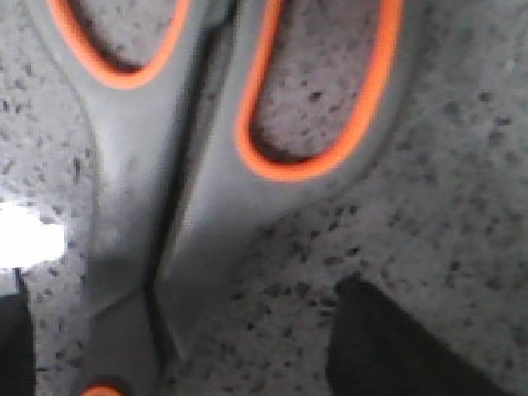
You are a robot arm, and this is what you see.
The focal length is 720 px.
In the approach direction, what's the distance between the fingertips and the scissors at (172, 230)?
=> Around 21 mm to go.
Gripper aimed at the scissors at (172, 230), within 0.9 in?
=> Yes.
